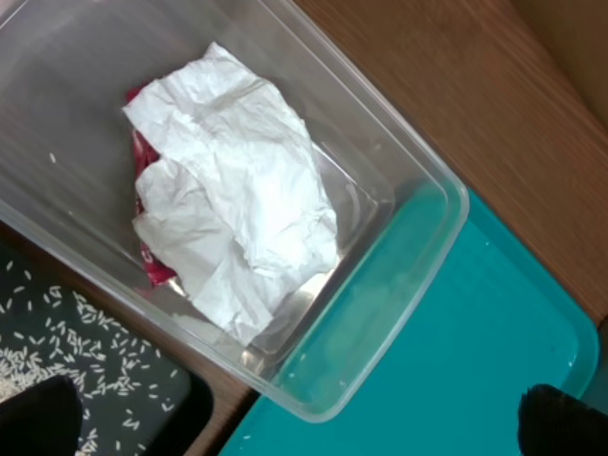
**Question:** Compute the depth of the surface at [125, 186] in camera coordinates.
**Answer:** 32.6 cm

**Question:** distance from camera to the surface at [566, 208]?
**Answer:** 49.0 cm

**Question:** the depth at the surface at [510, 121]?
**Answer:** 45.8 cm

**Question:** Now determine: the surface at [577, 407] or the surface at [367, 333], which is farther from the camera?
**Answer:** The surface at [367, 333]

**Question:** In this picture, how far from the camera is the surface at [165, 360]?
**Answer:** 34.1 cm

